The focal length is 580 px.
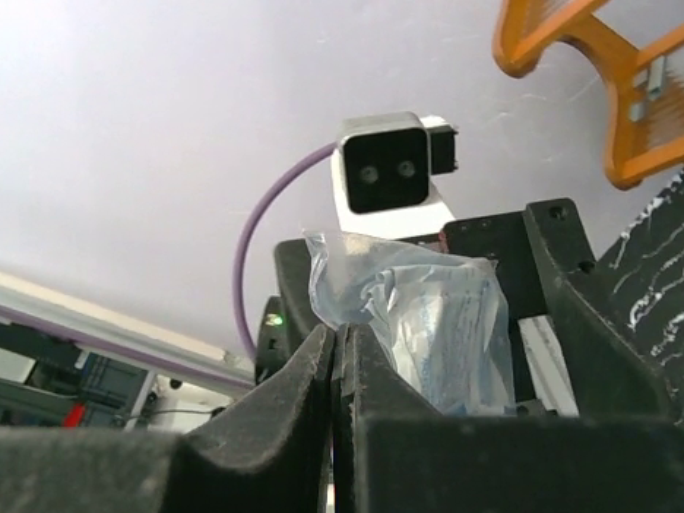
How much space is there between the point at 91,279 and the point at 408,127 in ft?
1.94

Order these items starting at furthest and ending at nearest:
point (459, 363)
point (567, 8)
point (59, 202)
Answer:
point (59, 202) → point (567, 8) → point (459, 363)

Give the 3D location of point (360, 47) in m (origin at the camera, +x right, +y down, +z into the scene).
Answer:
(0.019, -0.212, 0.586)

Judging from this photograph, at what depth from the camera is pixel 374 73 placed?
0.60 metres

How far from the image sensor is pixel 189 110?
2.042 ft

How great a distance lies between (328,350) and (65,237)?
676 mm

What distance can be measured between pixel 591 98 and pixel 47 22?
0.56m

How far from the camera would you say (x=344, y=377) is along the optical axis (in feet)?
0.33

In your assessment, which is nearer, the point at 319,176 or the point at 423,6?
the point at 423,6

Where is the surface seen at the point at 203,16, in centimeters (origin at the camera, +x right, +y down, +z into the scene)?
(-13.4, -23.4, 57.0)

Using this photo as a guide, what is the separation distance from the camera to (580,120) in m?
0.63

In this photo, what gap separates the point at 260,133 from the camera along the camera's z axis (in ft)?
2.09

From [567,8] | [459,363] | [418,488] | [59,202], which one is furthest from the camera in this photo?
[59,202]

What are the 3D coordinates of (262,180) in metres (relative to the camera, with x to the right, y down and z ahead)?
(-0.091, -0.087, 0.667)

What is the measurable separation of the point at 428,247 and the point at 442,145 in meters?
0.05

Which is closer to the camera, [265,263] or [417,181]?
[417,181]

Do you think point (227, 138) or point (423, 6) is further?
point (227, 138)

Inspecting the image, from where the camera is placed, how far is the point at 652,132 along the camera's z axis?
1.583ft

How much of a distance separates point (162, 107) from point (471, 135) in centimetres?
33.5

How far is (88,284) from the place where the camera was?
74.4 centimetres

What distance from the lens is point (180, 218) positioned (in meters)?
0.69

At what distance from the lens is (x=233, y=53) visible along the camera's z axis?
590 millimetres

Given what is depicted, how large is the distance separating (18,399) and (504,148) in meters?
2.92
